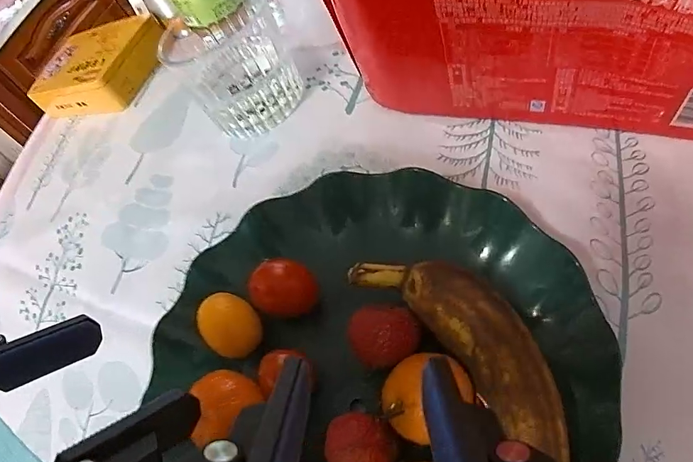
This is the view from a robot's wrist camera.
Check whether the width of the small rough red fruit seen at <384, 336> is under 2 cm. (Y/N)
N

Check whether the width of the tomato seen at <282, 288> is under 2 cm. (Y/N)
N

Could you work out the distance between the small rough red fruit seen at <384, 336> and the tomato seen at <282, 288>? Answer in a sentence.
I'd say 6.0 cm.

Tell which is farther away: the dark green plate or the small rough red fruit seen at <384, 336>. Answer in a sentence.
I'd go with the dark green plate.

